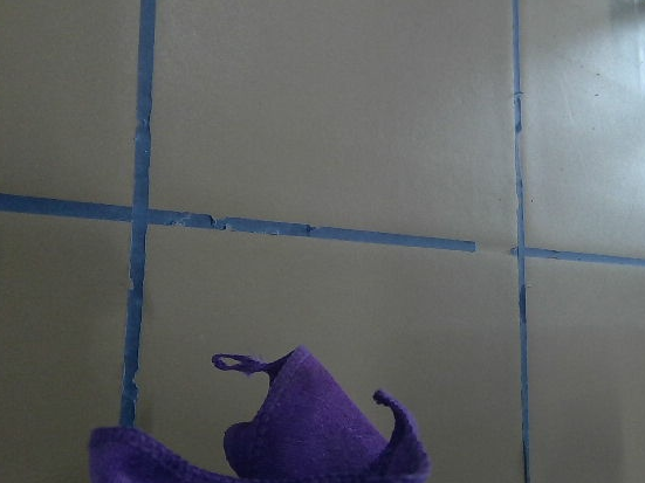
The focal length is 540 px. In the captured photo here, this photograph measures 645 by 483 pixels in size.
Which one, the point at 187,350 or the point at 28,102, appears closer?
the point at 28,102

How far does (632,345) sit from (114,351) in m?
0.635

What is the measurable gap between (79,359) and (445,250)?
320 mm

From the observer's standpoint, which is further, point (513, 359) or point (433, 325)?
point (513, 359)

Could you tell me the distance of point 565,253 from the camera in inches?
24.34

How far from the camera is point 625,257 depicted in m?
0.696

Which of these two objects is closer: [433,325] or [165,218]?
[165,218]

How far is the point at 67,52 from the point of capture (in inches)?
13.18

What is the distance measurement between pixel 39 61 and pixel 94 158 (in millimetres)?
63

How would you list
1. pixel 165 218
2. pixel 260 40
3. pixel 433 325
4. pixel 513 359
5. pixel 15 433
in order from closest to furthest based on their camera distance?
1. pixel 15 433
2. pixel 165 218
3. pixel 260 40
4. pixel 433 325
5. pixel 513 359

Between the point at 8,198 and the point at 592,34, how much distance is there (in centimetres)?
69.6

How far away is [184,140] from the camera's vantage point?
372mm

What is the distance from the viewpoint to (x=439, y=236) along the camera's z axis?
1.652 feet

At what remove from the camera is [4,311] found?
30.7 cm

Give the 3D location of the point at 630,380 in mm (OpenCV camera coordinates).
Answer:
(389, 176, 676)

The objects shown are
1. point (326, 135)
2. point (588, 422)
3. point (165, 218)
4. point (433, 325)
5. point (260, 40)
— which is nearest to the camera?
point (165, 218)

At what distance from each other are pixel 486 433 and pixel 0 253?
0.433 meters

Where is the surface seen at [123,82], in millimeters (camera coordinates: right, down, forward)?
(-127, -102, 352)

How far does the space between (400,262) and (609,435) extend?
385mm

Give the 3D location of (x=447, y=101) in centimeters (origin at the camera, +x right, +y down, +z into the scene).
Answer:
(12.2, -13.7, 52.5)

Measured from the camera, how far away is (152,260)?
353 mm

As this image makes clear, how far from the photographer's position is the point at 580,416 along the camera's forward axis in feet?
1.994

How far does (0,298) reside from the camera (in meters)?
0.306
